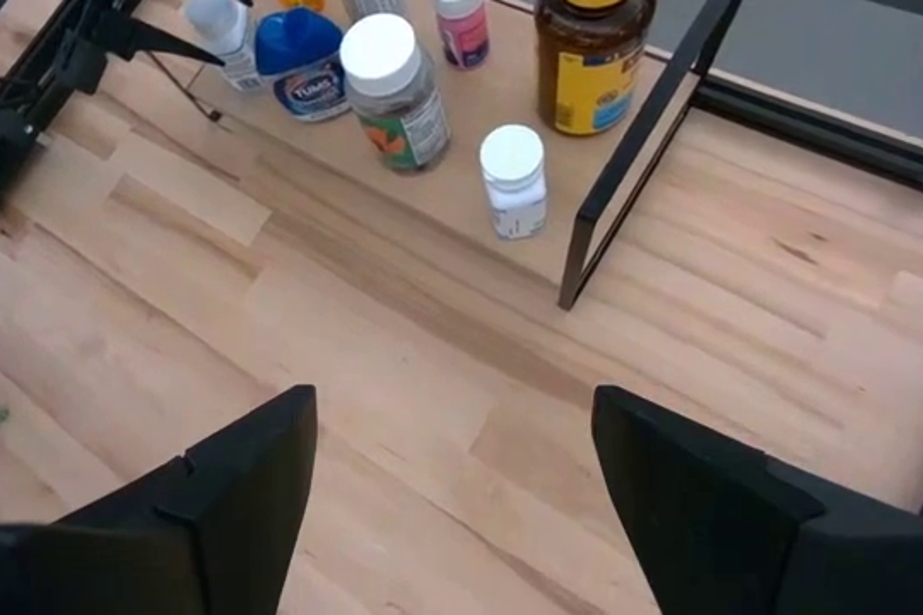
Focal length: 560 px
Using the usual image convention with the origin at the top-left corner, which has a smaller row index: the small white bottle located at 510,154 or the pink bottle located at 469,41?
Answer: the pink bottle
Trimming the image upward from its lower edge, which of the small white bottle located at 510,154 or the pink bottle located at 469,41 is the first to be trimmed off?
Answer: the small white bottle
If the arm jogs its gripper a bit to the left in the camera image, does that move it away from or toward the small white bottle located at 510,154?
Answer: away from
